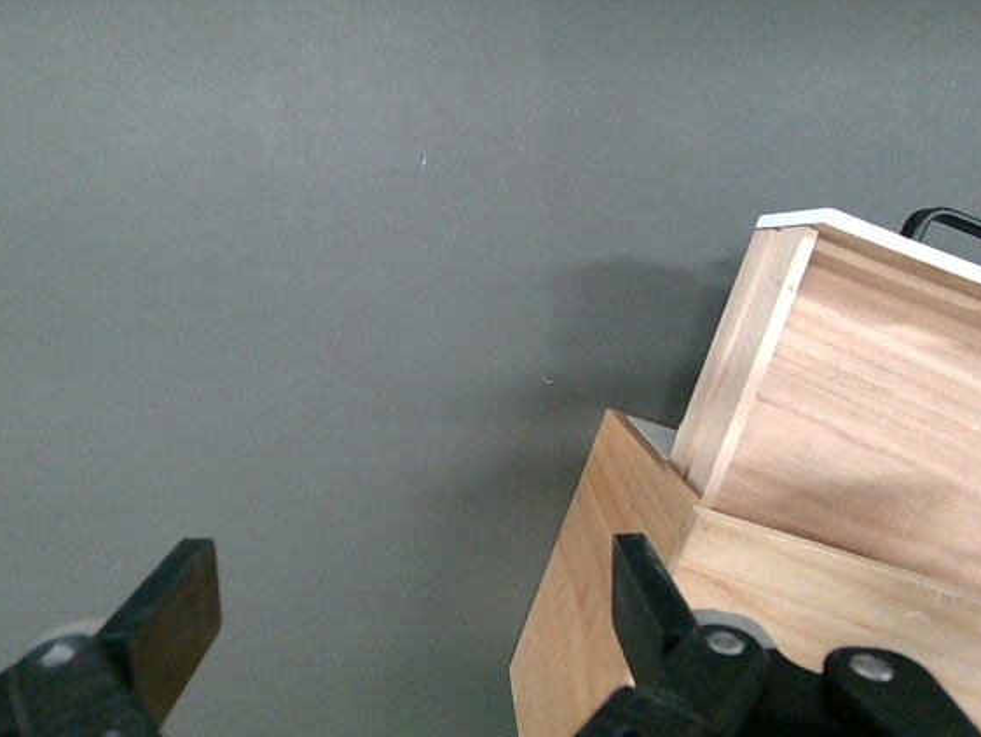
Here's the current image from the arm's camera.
Operator: You're looking through the wrist camera. How would you move to aim straight at the black handle? [millimetres] Number only. Positive means right and down.
Robot: +321, -101
Operator: Is the black handle beyond where the jaws end up after a 500 millimeters advance along their pointing direction? True or false?
Robot: false
